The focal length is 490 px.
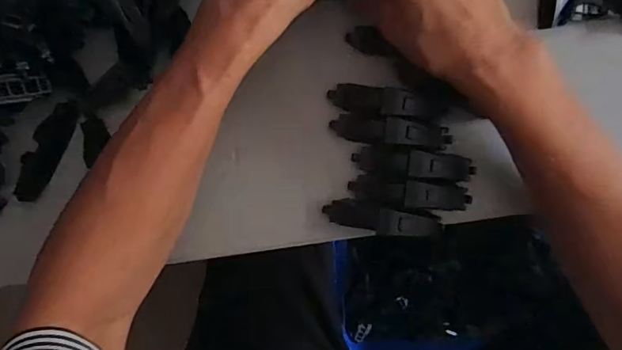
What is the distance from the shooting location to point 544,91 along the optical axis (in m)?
0.272

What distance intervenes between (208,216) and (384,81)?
6.21 inches

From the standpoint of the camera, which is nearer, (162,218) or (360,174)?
(162,218)

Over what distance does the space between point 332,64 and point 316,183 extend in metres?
0.085

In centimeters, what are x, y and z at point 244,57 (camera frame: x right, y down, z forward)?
(-3.7, -6.6, 27.1)

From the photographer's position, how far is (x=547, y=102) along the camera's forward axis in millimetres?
270

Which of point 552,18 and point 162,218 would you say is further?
point 552,18

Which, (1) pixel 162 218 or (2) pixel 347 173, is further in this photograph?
(2) pixel 347 173

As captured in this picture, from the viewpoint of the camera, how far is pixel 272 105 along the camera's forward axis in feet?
1.140

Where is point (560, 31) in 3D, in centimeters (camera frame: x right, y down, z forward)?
(17.1, -9.8, 33.3)

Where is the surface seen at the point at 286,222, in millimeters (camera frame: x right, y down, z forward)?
(-17, 34, 349)

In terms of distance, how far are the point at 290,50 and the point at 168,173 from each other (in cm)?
12.7

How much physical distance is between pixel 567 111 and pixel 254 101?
19.9 cm

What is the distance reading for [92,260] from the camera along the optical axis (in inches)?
10.38

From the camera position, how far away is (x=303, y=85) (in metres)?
0.344

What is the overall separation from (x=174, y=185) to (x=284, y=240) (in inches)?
3.91

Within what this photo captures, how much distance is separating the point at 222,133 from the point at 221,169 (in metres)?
0.026

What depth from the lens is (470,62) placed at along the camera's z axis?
27.4 centimetres

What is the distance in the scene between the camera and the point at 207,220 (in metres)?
0.349

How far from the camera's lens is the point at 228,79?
272mm

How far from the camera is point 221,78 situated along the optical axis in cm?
26.9
